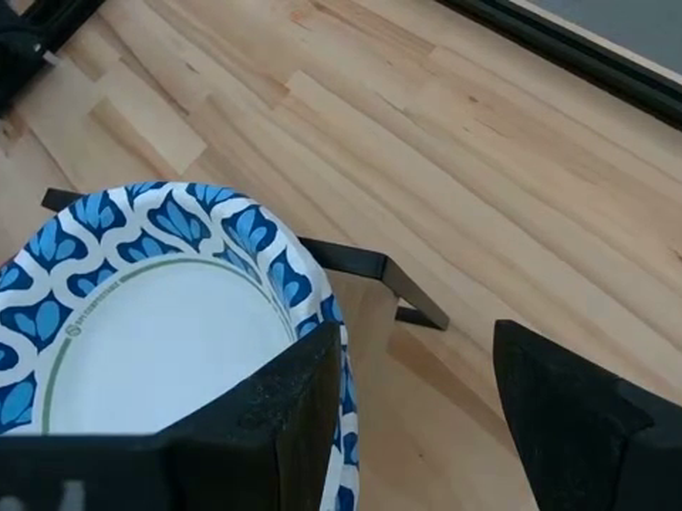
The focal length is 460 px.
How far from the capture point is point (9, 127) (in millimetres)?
607

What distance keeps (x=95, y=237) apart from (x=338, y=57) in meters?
0.329

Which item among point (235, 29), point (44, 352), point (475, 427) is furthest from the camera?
point (235, 29)

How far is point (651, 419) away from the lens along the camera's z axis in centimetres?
5.8

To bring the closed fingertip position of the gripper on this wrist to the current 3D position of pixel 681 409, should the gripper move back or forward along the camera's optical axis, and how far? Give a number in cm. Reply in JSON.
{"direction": "back", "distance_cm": 4.6}

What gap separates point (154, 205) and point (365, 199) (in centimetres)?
22.6

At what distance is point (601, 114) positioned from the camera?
346 mm

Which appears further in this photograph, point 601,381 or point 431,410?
point 431,410

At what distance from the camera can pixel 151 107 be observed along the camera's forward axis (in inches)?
20.85

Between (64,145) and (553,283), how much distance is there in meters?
0.548

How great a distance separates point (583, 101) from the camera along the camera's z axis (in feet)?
1.164

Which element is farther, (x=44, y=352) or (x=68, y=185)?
(x=68, y=185)

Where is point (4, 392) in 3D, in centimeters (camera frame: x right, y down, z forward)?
(-14.4, 5.9, 21.0)

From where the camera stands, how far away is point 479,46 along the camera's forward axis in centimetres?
40.5

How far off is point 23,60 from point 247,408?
27.92 inches

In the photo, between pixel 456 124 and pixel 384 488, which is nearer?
pixel 384 488

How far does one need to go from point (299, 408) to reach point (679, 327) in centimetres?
31.4

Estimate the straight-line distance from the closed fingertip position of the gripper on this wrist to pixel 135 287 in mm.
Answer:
162

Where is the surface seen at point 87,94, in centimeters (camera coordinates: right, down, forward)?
(-30.1, -19.2, 57.5)

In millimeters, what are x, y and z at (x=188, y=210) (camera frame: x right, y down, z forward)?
(-60, -18, 190)

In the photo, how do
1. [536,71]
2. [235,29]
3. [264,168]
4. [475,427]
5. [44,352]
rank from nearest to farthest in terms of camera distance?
[44,352], [475,427], [536,71], [264,168], [235,29]

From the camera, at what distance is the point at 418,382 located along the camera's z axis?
0.333 meters

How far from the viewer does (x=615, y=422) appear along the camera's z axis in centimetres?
5.9

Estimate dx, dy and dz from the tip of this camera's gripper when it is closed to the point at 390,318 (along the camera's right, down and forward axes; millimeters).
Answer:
(4, 11, 109)

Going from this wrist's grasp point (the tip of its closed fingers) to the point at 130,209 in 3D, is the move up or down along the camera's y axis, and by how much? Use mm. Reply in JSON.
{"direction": "up", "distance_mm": 38}

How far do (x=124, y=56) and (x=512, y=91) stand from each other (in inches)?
18.10

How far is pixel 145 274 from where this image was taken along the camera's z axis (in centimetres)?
22.1
